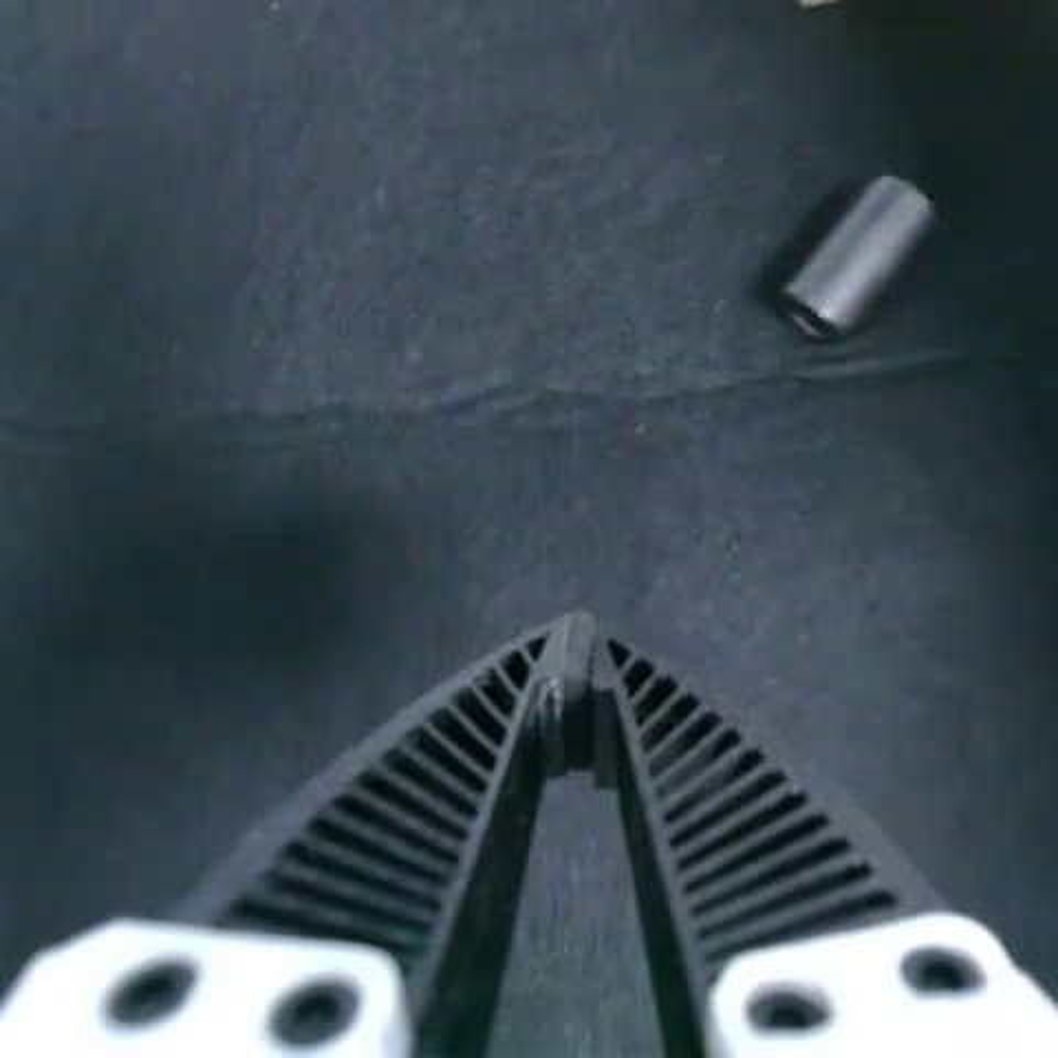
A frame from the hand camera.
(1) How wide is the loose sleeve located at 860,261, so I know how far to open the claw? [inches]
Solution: 0.7 inches
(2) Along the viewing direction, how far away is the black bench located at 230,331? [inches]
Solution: 9.0 inches
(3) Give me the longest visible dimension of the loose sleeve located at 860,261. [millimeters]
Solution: 39 millimeters
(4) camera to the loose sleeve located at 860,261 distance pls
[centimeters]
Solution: 21.4 centimeters
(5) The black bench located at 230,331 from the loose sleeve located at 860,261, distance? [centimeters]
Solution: 14.2 centimeters
